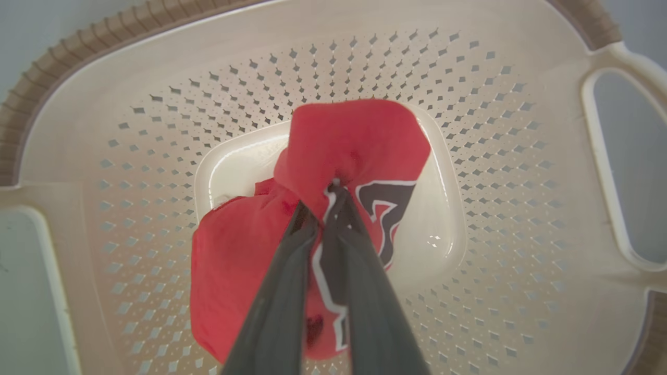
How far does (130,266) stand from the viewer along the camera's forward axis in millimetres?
163

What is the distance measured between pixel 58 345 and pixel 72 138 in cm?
10.2

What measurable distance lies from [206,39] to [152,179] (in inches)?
4.40

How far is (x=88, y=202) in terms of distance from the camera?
14.2cm

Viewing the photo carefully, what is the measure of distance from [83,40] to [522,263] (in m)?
0.30

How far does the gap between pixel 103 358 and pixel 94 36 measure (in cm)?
16.1

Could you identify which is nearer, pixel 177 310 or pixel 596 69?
pixel 596 69

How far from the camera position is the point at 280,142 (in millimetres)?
264

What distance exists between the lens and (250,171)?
0.882ft

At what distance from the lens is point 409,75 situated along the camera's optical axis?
0.668 feet

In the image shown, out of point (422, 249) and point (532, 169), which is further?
point (422, 249)

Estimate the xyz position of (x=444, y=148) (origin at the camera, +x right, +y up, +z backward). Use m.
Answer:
(0.117, 0.033, -0.262)

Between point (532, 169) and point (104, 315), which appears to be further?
point (532, 169)

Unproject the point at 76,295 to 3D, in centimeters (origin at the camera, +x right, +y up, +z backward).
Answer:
(-13.4, -6.0, -12.8)

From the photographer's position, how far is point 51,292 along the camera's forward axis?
4.65 inches

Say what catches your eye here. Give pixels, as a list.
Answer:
- red jersey [359,141]

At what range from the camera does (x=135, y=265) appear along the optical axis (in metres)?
0.17

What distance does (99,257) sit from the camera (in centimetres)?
14.5
